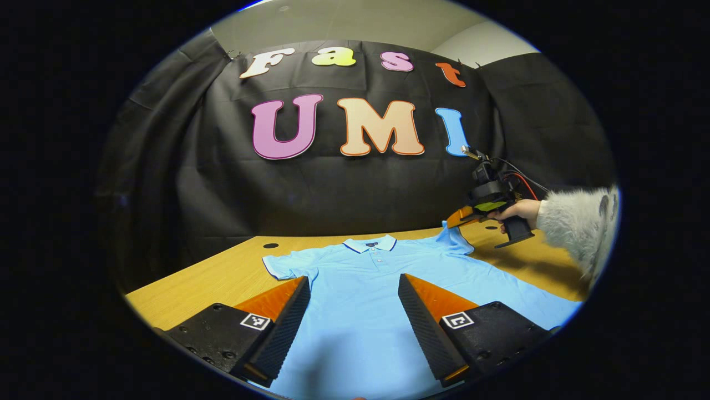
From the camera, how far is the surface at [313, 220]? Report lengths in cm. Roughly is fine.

About 65 cm

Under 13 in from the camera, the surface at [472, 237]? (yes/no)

No

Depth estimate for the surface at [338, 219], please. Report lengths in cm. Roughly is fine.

About 66 cm

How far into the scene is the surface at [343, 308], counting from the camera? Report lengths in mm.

About 202 mm

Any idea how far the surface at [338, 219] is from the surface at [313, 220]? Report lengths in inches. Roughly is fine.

About 4 in

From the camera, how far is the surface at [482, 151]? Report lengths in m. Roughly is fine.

About 0.66 m

